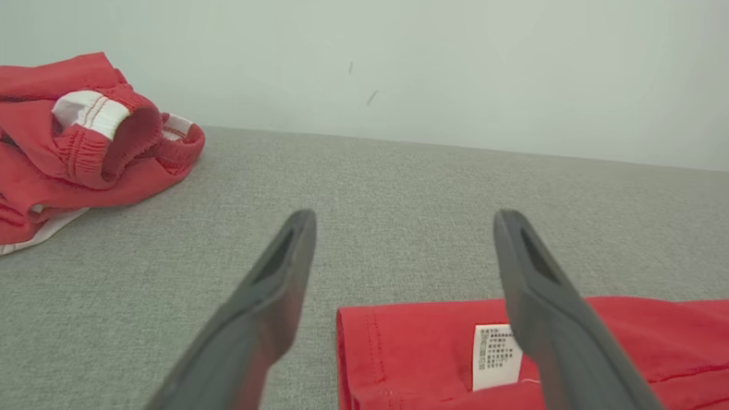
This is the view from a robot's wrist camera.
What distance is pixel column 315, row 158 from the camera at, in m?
0.406 m
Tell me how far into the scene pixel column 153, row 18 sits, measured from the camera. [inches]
19.9 in
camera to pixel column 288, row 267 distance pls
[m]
0.092 m
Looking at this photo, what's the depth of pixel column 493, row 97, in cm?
60.2 cm
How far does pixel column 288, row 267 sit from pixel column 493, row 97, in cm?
56.8 cm
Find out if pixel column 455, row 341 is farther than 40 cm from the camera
no
